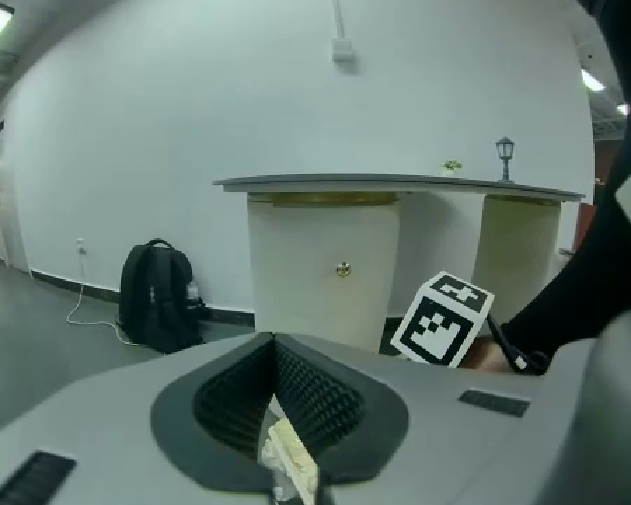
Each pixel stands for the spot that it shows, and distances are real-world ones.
<question>Measure the straight-line distance from point (448, 268) to point (387, 222). Reply in plain English.</question>
<answer>roughly 31.4 inches</answer>
<question>Would you say point (236, 101) lies more than 20 inches from where the camera is? True or false?</question>
<answer>True.</answer>
<question>camera to point (219, 119) distance pls
Reply in plain English.</question>
<answer>Around 30.5 inches.</answer>
<question>Tell me the distance from the viewpoint to point (387, 222). Reply in plain English.</question>
<answer>Around 16.6 inches.</answer>
<question>How far away does point (180, 225) sit from the point where this was shot? Reply in plain English.</question>
<answer>36.1 inches, roughly.</answer>
<question>What is the true 3D distance from point (219, 119) to point (180, 225)? Reply in plain English.</question>
<answer>Roughly 21.9 inches in a straight line.</answer>
<question>Of point (448, 268) and point (414, 159), which sits deeper in the scene? Reply in plain English.</question>
<answer>Point (448, 268), by depth.</answer>
